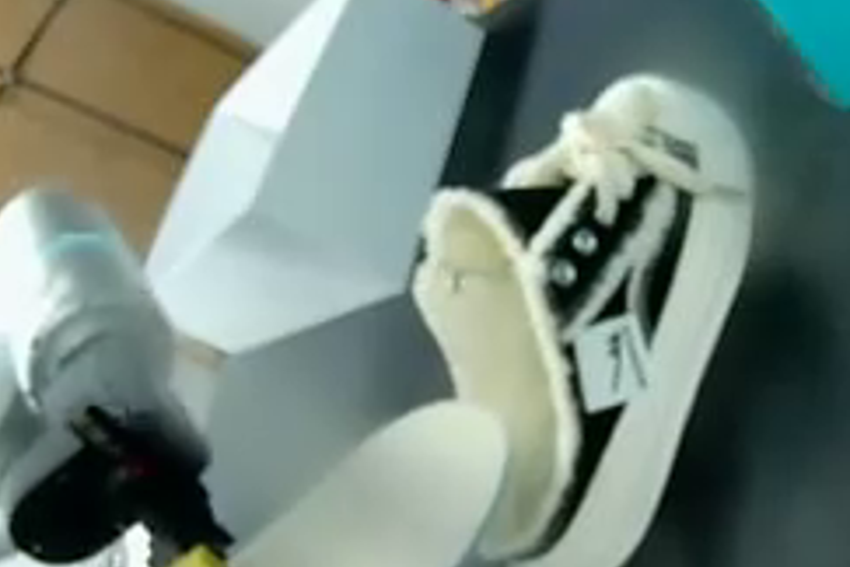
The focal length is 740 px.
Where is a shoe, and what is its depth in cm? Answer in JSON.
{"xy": [571, 285], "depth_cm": 28.8}
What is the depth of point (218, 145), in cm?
84.6
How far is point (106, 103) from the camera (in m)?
1.46
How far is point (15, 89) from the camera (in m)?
1.33
